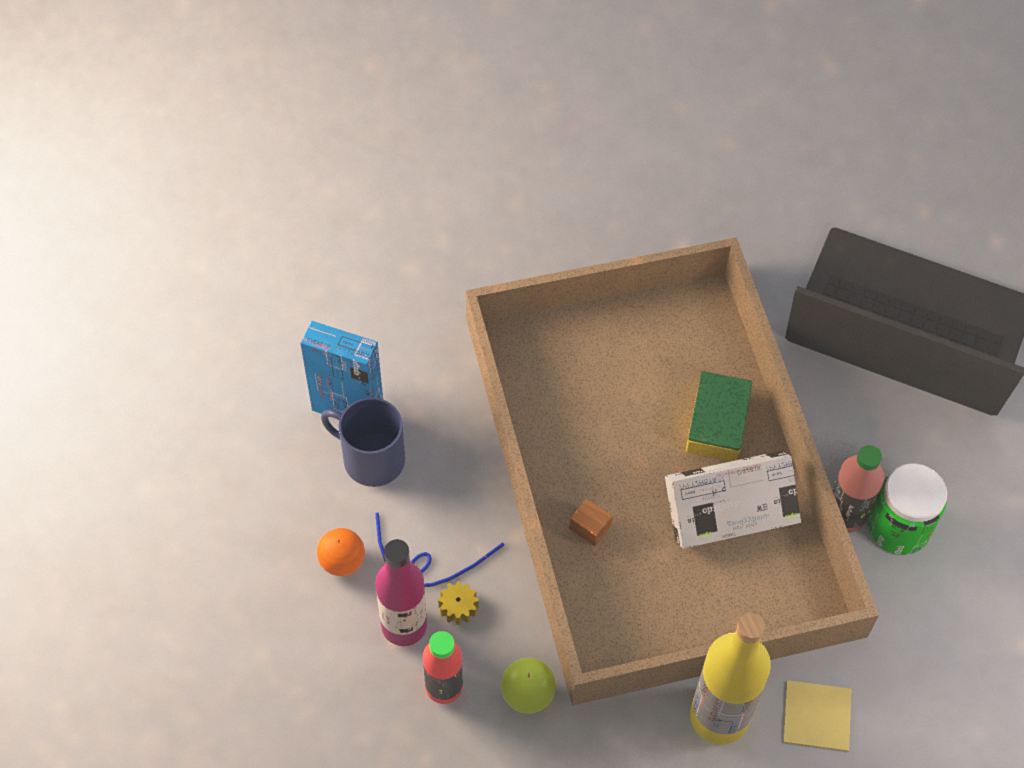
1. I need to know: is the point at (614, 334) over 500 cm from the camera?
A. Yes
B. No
B
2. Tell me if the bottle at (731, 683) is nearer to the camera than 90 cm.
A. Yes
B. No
B
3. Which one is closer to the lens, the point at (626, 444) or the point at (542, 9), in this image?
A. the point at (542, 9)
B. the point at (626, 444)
B
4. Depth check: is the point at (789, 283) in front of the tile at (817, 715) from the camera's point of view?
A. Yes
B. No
B
